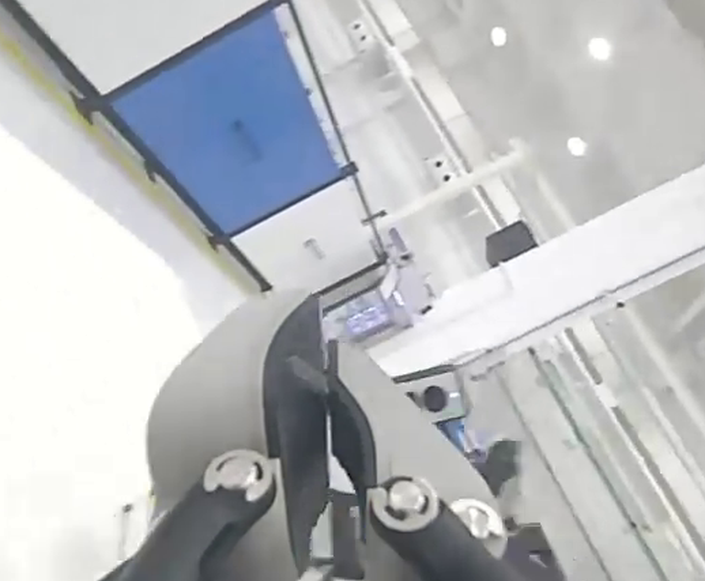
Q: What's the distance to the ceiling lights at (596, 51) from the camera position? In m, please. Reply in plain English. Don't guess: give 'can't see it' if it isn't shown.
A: From the viewpoint of this photo, the ceiling lights at (596, 51) is 4.16m away.
